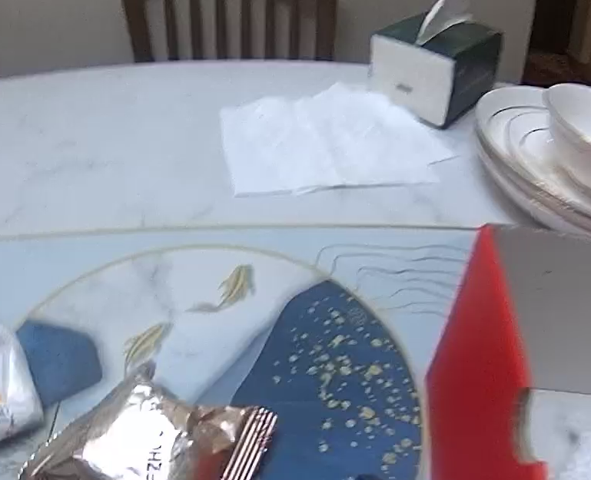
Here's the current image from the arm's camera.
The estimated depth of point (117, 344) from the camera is 11.9 inches.
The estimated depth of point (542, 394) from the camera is 11.3 inches.
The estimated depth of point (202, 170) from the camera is 17.1 inches.
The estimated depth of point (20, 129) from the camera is 19.3 inches.
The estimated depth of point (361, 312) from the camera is 13.0 inches.
